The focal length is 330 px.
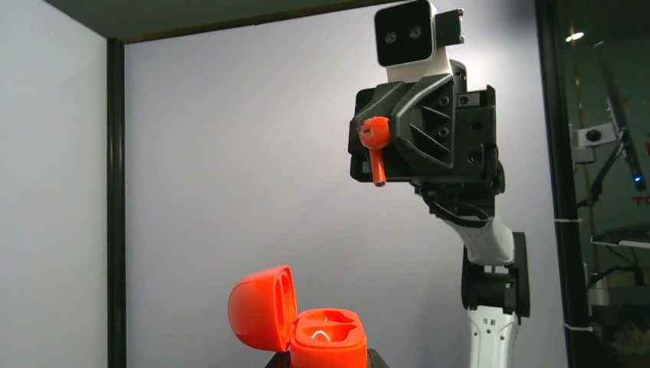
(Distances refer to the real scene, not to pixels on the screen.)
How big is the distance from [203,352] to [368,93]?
79.5 centimetres

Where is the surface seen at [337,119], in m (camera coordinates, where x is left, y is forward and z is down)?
(-0.023, 0.769, -0.155)

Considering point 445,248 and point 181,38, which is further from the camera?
point 181,38

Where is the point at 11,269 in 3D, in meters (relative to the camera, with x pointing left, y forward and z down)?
(0.587, 0.613, 0.154)

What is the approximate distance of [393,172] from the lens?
19.8cm

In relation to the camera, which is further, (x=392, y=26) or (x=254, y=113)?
(x=254, y=113)

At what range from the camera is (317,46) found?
0.790 m

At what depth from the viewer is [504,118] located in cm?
70.3

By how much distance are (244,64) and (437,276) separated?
673 millimetres

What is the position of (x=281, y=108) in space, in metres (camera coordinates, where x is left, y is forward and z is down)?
(0.110, 0.797, -0.187)

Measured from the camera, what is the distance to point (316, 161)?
77.3 centimetres

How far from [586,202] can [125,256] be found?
3.431 feet

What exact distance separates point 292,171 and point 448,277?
0.416 m

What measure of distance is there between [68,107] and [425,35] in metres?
0.831

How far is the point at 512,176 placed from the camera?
27.30 inches

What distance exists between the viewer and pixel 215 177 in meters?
0.818

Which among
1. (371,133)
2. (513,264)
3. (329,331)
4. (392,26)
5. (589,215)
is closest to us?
(329,331)

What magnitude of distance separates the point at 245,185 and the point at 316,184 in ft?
0.570

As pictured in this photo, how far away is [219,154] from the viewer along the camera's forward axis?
32.28 inches

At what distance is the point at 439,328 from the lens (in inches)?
27.67

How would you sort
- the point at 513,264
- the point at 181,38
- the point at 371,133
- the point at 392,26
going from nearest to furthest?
the point at 371,133 → the point at 392,26 → the point at 513,264 → the point at 181,38

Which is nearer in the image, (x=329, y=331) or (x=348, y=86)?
(x=329, y=331)

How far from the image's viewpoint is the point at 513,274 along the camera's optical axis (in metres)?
0.484
